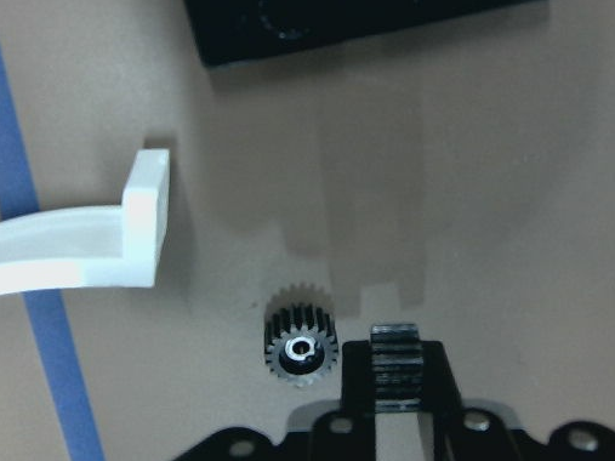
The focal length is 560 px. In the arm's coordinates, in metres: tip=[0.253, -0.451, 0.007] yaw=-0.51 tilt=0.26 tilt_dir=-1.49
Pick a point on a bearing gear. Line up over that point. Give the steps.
Bearing gear: pixel (301, 339)
Going straight down, the gripper lands at: (392, 376)
Gap right in the image ≈ -0.025 m
Gap up in the image ≈ 0.009 m
Image right, in the arm's axes = (cos(yaw), sin(yaw)) = (cos(-0.51), sin(-0.51)) = (0.873, -0.488)
Image up, in the arm's axes = (-sin(yaw), cos(yaw)) = (0.488, 0.873)
Move = gap right * image right + gap up * image up = -0.025 * (0.873, -0.488) + 0.009 * (0.488, 0.873) = (-0.017, 0.020) m
Target = tip + move = (0.253, -0.451) + (-0.017, 0.020) = (0.236, -0.431) m
Distance to move = sqrt((-0.017)^2 + 0.020^2) = 0.026 m
Lined up to begin with (within 0.02 m)? 0.026 >= 0.02, so no
